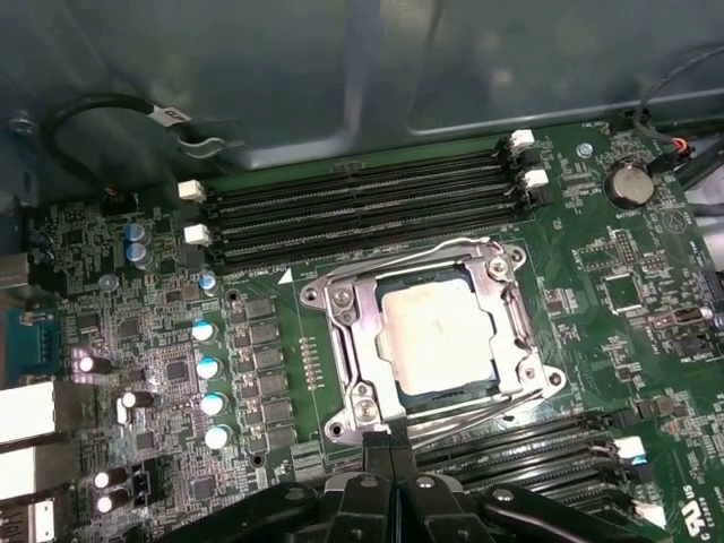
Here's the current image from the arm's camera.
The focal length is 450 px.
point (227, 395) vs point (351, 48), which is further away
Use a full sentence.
For point (227, 395) versus point (351, 48), the deeper object is point (227, 395).
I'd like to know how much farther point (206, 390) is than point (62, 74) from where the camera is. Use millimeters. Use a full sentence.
The depth offset of point (206, 390) relative to point (62, 74) is 42mm.
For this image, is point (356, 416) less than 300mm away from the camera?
Yep.
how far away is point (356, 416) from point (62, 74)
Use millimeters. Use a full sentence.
The actual distance between point (62, 74) and point (356, 416) is close to 152mm.
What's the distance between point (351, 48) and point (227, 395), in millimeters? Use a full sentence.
Measured point to point, point (351, 48) and point (227, 395) are 137mm apart.
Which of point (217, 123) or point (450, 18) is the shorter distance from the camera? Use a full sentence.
Looking at point (217, 123) and point (450, 18), the camera sits closer to point (450, 18).
